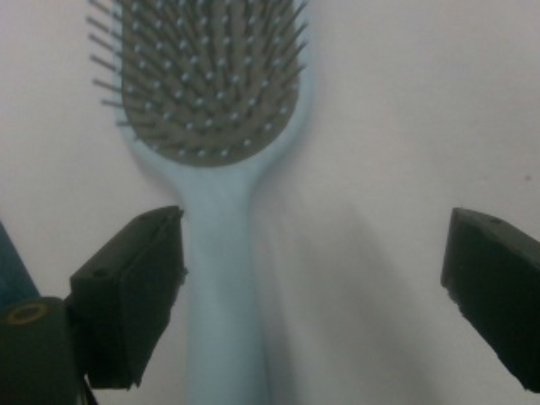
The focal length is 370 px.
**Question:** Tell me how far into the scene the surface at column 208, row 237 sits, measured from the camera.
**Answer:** From the viewpoint of this photo, the surface at column 208, row 237 is 13.1 centimetres away.

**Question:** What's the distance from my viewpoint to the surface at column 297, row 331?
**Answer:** From the viewpoint of this photo, the surface at column 297, row 331 is 14.2 centimetres away.

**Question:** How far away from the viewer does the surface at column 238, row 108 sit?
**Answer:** Relative to the camera, the surface at column 238, row 108 sits at a depth of 13.6 centimetres.

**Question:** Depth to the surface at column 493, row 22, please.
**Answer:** From the viewpoint of this photo, the surface at column 493, row 22 is 14.8 centimetres away.

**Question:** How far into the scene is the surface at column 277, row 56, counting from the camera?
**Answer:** The distance between the camera and the surface at column 277, row 56 comes out to 14.0 centimetres.

